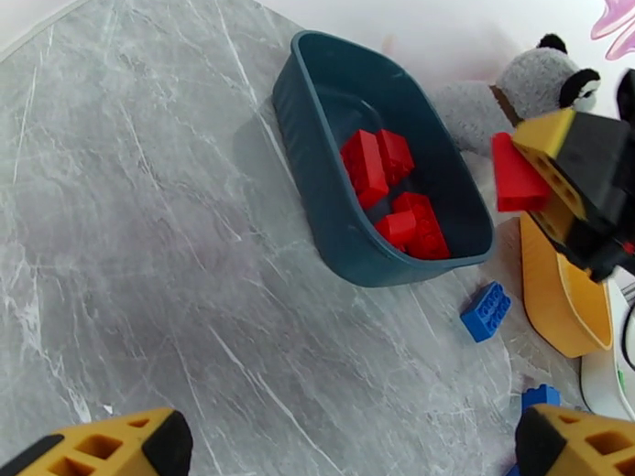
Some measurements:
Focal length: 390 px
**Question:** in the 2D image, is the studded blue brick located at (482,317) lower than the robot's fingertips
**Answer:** no

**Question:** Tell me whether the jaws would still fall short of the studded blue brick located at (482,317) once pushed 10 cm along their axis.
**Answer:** yes

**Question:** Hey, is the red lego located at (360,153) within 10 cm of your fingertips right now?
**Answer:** no

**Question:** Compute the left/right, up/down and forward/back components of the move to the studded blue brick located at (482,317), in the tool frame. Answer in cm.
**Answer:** 11 to the right; 13 down; 21 forward

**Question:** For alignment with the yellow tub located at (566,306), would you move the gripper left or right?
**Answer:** right

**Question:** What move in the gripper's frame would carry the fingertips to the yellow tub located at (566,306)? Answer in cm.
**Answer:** 23 to the right; 15 down; 24 forward

